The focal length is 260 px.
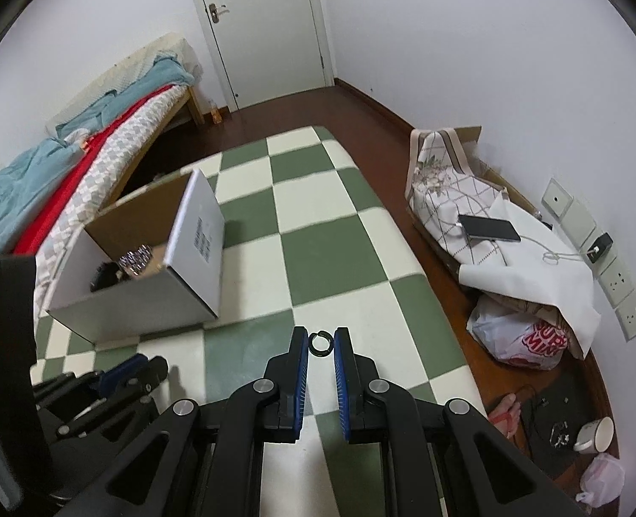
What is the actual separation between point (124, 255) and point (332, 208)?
10.13 inches

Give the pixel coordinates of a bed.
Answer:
[68,171]

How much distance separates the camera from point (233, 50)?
148.5 centimetres

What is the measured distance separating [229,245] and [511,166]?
0.767 m

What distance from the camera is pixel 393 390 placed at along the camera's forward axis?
6.8 centimetres

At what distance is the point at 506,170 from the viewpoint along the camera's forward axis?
598 mm

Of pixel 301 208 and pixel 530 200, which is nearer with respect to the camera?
pixel 301 208

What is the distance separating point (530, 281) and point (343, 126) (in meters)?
1.280

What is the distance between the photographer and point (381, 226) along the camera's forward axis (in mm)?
225

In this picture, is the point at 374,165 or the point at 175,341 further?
the point at 374,165

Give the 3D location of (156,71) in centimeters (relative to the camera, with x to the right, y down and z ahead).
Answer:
(-116.1, -135.6, 124.8)

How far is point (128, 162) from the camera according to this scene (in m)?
0.685

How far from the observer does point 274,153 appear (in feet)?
1.115

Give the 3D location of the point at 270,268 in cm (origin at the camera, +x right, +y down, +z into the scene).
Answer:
(-3.9, 0.9, 21.5)

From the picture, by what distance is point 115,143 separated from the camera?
0.681 m

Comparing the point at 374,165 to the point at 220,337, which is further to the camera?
the point at 374,165

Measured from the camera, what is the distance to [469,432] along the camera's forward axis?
47 mm

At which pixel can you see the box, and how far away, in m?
(152,298), 0.157 m

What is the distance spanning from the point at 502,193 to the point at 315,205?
59.2 centimetres
